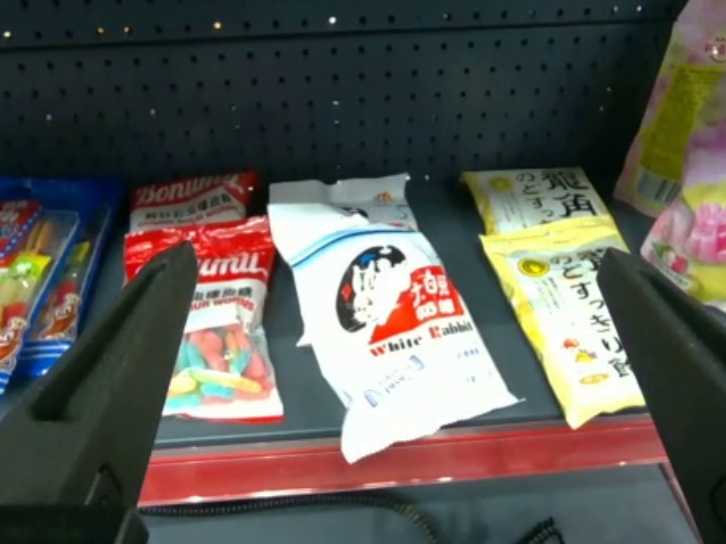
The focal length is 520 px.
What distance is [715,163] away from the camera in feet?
1.301

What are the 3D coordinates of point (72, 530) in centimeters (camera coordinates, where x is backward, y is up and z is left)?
(-6.0, -3.0, 3.4)

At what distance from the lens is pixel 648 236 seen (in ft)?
1.539

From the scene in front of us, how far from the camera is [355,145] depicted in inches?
20.11

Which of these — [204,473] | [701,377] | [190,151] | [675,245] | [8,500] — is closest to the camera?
[8,500]

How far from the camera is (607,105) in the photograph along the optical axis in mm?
505

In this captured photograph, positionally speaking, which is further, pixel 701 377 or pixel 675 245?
pixel 675 245

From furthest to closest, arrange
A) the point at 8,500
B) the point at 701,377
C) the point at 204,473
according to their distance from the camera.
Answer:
the point at 204,473 → the point at 701,377 → the point at 8,500

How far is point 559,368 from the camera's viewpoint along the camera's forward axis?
1.242ft

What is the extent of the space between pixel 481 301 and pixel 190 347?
0.768 ft

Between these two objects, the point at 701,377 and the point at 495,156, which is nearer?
the point at 701,377

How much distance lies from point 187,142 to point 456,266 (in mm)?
275

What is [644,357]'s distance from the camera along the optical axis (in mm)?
107

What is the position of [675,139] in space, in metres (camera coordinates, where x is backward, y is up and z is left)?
(-0.457, 0.116, -0.273)

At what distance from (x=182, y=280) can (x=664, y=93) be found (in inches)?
18.51

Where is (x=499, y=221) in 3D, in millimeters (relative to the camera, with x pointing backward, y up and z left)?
(-481, 46, -125)

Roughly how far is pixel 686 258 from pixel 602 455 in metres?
0.185

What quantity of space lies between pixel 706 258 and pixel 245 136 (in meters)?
0.412

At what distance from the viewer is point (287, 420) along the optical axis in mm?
362

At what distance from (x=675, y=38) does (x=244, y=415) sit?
446mm

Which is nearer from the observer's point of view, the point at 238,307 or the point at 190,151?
the point at 238,307

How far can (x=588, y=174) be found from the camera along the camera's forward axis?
1.806 ft

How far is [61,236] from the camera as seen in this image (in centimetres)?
44.6
